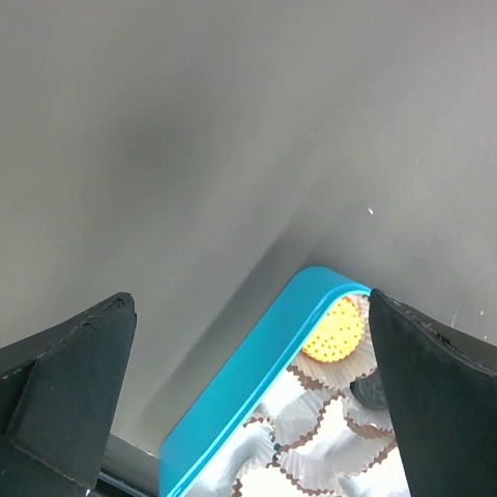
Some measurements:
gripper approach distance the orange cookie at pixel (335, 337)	51 mm
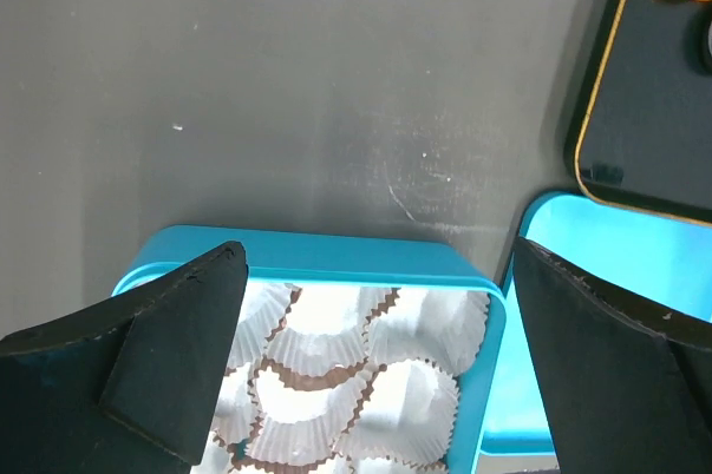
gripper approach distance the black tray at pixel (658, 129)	138 mm
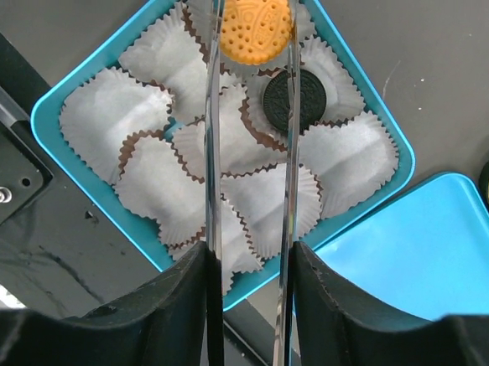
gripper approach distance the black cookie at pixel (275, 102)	127 mm
